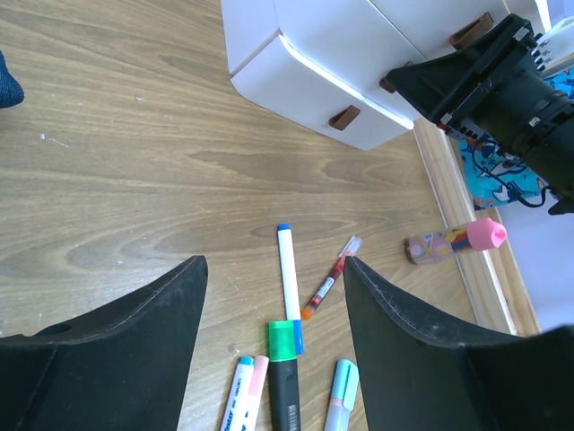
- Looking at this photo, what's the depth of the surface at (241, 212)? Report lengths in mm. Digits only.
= 327
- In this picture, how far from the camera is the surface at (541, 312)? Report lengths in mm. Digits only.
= 799
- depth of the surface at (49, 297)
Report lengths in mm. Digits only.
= 202
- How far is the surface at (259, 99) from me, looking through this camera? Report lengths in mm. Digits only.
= 381
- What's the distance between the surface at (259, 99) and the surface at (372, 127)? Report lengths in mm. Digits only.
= 170
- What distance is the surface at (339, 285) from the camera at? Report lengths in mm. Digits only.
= 399
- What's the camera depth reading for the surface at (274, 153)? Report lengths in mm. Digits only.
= 387
